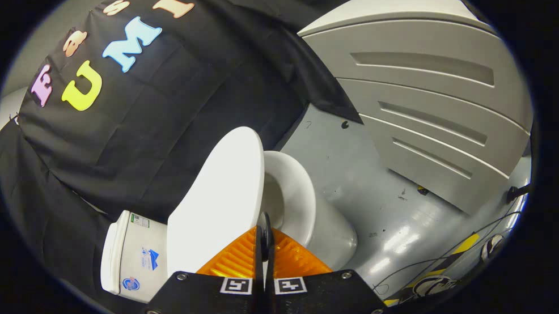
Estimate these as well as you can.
What depth would a depth sensor at the camera report for the black cloth wall @ x=172, y=110?
A. 133.7cm B. 91.2cm

B

Depth to point x=200, y=130, please.
A. 101.6cm B. 167.9cm C. 459.2cm D. 277.7cm

A

Estimate depth: point x=332, y=168.
A. 195.6cm B. 77.4cm C. 123.1cm

B

Who's closer to the camera, point x=380, y=240 or point x=235, y=124?
A. point x=380, y=240 B. point x=235, y=124

A

What's the range from the camera to point x=315, y=68?
A. 152.6cm B. 33.2cm C. 55.2cm D. 91.8cm

D

